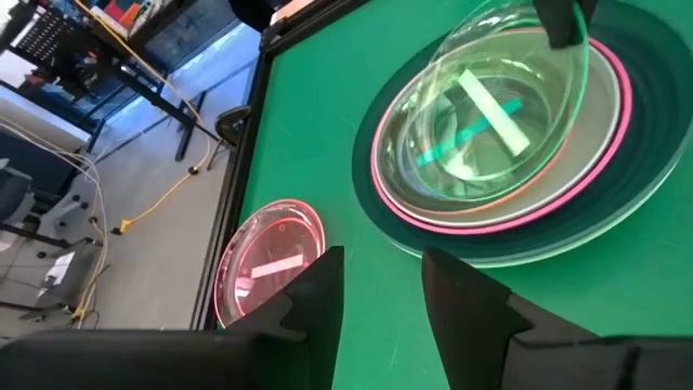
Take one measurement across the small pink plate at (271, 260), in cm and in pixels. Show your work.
Physical size ≈ 15.3 cm
Edge pixels: (214, 294), (315, 211)
Size in the image = √((315 - 214)² + (294 - 211)²) = 131 px
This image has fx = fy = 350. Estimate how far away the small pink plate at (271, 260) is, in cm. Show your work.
Depth = focal length · physical size / size in the image = 350 · 15.3 / 131 = 40.9 cm
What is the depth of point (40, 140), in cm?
371.6
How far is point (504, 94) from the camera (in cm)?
28.4
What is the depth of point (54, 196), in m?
3.691
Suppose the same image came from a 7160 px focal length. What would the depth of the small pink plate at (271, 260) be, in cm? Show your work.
Depth = focal length · physical size / size in the image = 7160 · 15.3 / 131 = 836.2 cm
